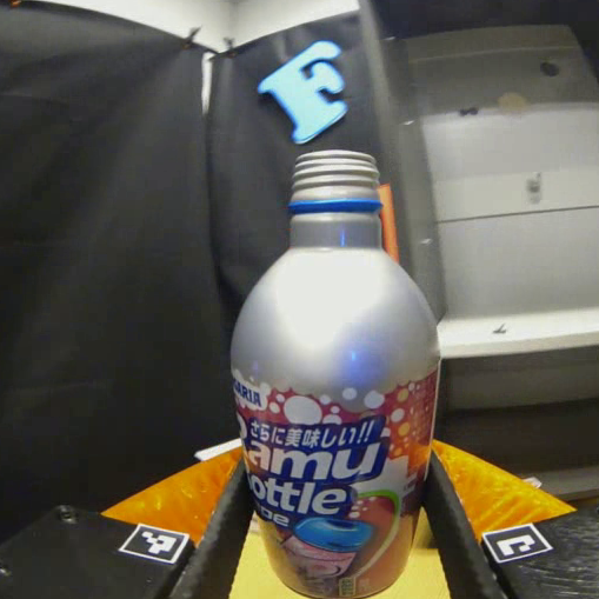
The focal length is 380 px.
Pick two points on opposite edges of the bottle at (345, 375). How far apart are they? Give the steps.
Real span ~ 5.6 cm
Edges: (232, 375), (438, 375)
Span in the image = 438 - 232 = 206 px
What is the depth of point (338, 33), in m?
0.859
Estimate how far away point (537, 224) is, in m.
0.535
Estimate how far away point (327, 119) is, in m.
0.858
